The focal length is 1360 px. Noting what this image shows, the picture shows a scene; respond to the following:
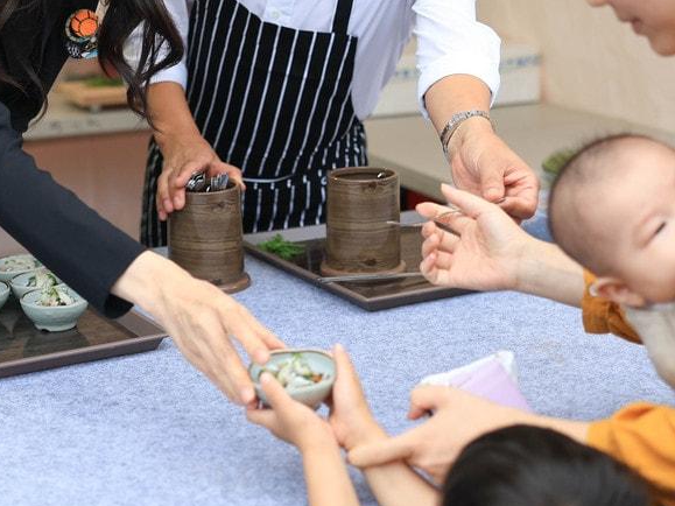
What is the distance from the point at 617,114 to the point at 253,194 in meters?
1.60

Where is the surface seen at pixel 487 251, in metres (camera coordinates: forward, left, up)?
(1.63, -0.18, 0.00)

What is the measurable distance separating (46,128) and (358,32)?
1628mm

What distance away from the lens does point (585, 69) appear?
153 inches

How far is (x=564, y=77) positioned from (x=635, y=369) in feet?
7.77

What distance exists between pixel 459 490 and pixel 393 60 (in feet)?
5.07

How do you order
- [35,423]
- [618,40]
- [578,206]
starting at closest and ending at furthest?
[578,206], [35,423], [618,40]

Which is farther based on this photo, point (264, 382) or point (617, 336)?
point (617, 336)

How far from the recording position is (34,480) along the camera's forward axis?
1.39m

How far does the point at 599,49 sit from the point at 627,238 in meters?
2.65

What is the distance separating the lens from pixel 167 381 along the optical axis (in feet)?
5.47

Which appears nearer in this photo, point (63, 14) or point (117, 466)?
point (117, 466)

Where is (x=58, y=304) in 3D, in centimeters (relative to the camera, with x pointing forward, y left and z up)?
(177, 36, -7)

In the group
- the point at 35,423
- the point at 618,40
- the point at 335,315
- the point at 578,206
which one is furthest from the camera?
the point at 618,40

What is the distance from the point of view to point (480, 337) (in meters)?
1.82

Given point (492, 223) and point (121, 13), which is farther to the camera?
point (121, 13)

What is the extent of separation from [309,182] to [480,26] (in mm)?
504

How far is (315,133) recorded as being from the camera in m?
2.57

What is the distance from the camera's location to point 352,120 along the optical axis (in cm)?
265

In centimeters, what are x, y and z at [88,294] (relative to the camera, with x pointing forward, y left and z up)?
(155, 28, -5)

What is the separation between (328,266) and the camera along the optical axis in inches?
80.7

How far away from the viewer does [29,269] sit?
190 cm

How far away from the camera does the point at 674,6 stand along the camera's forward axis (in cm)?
115
